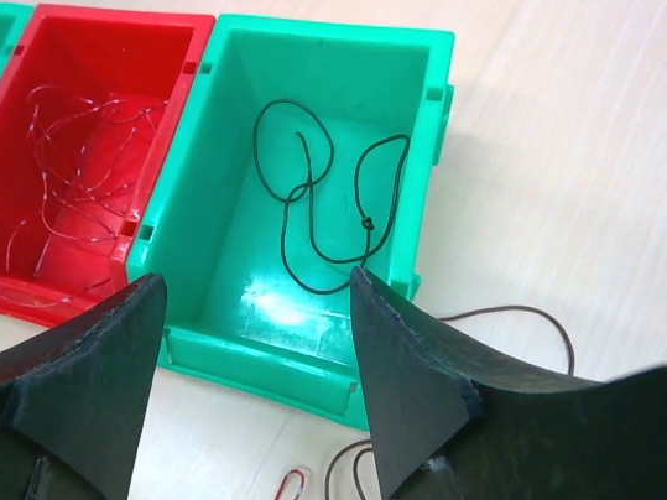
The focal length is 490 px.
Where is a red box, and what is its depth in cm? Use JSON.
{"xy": [43, 201], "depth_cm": 31.1}
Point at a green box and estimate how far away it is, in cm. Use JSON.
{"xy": [363, 95], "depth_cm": 27.2}
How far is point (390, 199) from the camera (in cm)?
27.9
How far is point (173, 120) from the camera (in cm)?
23.7
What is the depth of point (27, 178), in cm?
29.8
